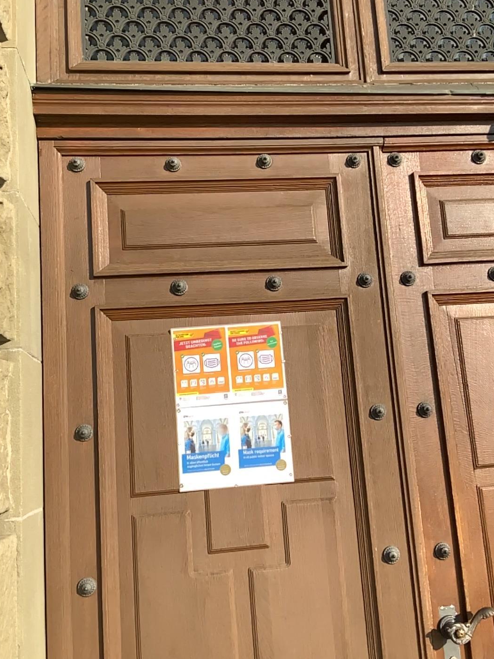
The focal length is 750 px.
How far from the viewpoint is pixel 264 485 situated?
2.78 m

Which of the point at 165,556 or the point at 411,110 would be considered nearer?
the point at 165,556

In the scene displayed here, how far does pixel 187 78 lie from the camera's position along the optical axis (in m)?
2.89

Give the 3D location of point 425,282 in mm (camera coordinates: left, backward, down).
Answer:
(-717, -2964, -190)

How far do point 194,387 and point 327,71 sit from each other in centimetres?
140

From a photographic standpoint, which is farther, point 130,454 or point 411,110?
point 411,110

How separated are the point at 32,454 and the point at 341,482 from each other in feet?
3.69

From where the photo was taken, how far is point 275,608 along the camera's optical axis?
2718mm

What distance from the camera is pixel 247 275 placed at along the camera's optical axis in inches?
113

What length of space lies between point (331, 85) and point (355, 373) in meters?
1.17

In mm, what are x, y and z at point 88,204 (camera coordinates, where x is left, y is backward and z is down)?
(605, -2854, -477)

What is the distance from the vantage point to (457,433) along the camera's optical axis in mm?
2884

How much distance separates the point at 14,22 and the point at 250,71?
0.92m

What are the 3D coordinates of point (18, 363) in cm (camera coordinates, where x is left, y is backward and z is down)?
(71, -235, 10)

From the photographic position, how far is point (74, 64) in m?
2.88

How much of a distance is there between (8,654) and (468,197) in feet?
7.58

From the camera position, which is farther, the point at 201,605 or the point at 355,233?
the point at 355,233

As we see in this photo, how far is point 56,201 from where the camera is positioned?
2810 millimetres

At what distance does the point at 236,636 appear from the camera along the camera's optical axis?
269cm

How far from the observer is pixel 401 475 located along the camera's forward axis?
9.28 ft

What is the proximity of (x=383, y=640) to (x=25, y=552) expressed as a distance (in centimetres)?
131
